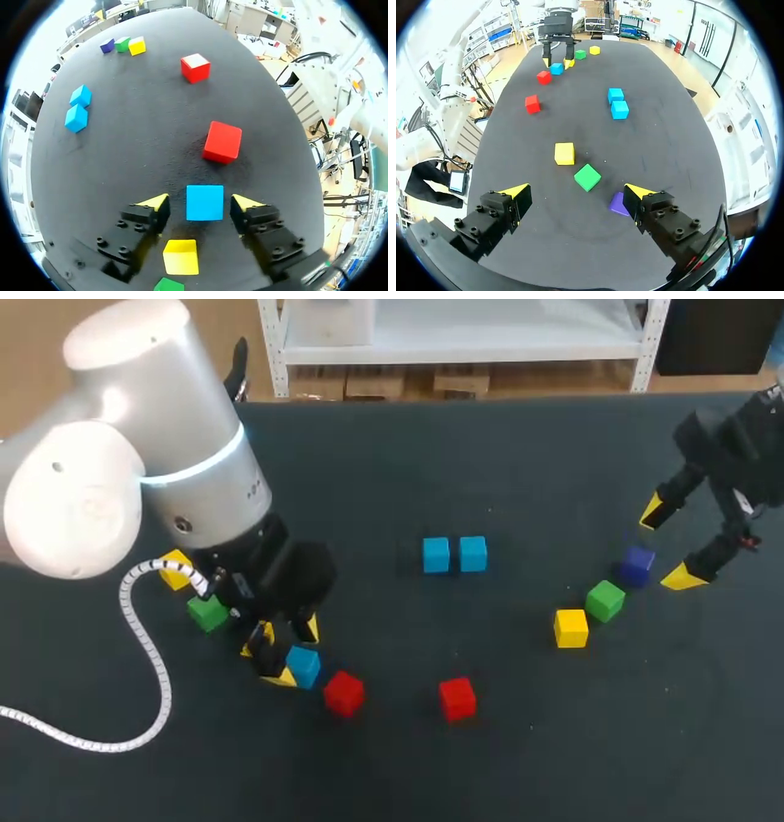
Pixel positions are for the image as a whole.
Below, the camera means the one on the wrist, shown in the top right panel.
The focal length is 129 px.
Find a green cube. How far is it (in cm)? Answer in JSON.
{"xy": [588, 177], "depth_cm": 18.7}
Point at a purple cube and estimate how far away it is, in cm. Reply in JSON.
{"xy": [619, 204], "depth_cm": 16.4}
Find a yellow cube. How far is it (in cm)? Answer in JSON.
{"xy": [564, 153], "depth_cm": 20.7}
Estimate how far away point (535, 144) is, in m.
0.252
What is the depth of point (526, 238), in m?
0.161
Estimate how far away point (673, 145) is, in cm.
23.7
